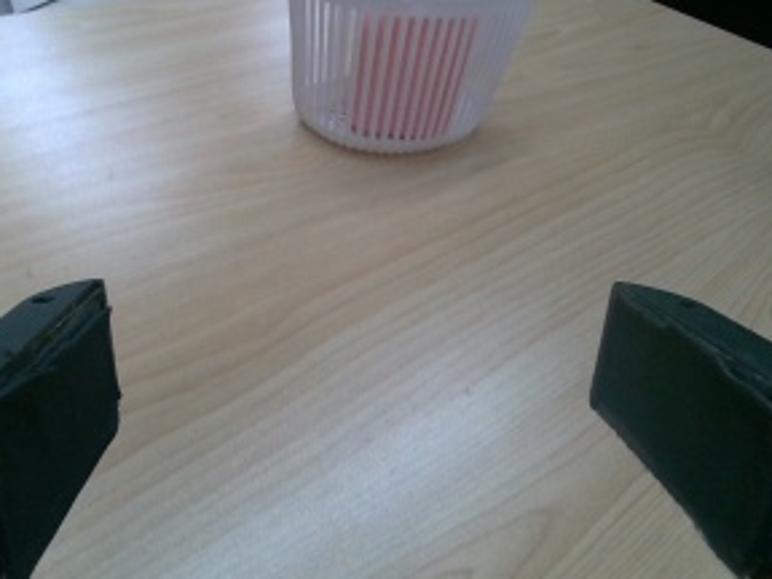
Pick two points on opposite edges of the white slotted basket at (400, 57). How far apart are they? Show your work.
Actual size ~ 12.0 cm
Opposite edges: (293, 75), (502, 75)
Size in pixels = 502 - 293 = 209 px
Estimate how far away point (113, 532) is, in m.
0.19
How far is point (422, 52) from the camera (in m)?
0.30
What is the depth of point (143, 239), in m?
0.29
